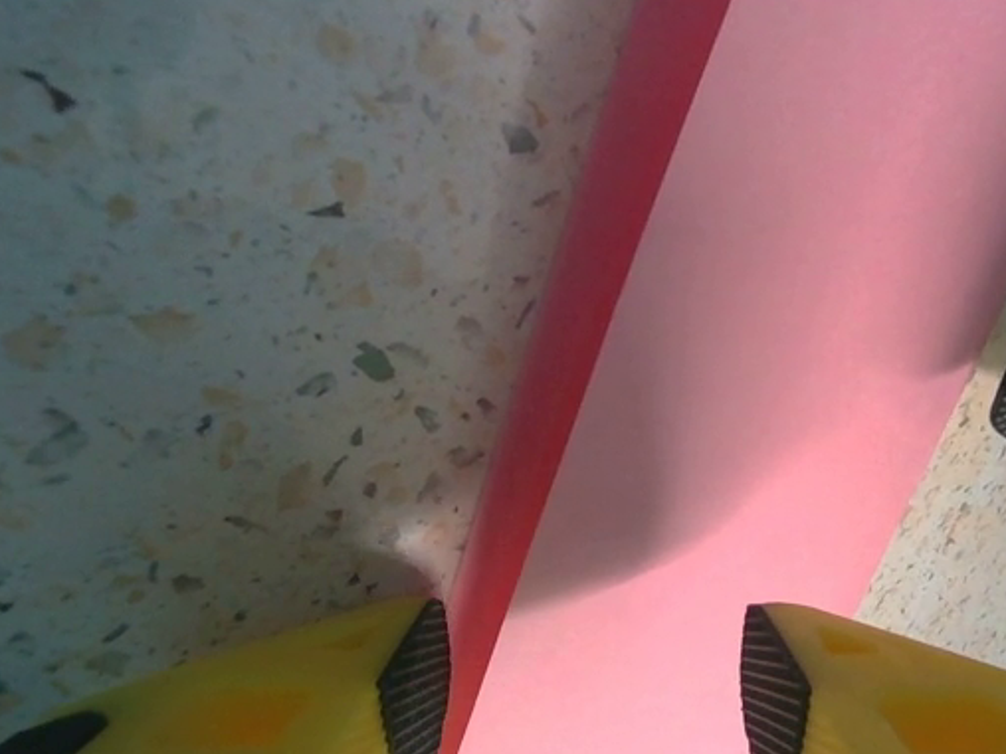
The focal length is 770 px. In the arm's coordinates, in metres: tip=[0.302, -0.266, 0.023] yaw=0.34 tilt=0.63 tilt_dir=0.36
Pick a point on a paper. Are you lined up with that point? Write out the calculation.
Paper: at (842, 236)
Where the gripper would land, going straight down: (567, 607)
Gap right in the picture ~ 0.043 m
Gap up in the picture ~ 0.041 m
Picture right, in the arm's axes = (cos(yaw), sin(yaw)) = (cos(0.34), sin(0.34)) = (0.943, 0.333)
Picture up, in the arm's axes = (-sin(yaw), cos(yaw)) = (-0.333, 0.943)
Move = gap right * picture right + gap up * picture up = 0.043 * (0.943, 0.333) + 0.041 * (-0.333, 0.943) = (0.027, 0.053) m
Target = tip + move = (0.302, -0.266) + (0.027, 0.053) = (0.329, -0.213) m
Distance to move = sqrt(0.027**2 + 0.053**2) = 0.059 m
Lined up (within 0.02 m)? 0.059 >= 0.02, so no
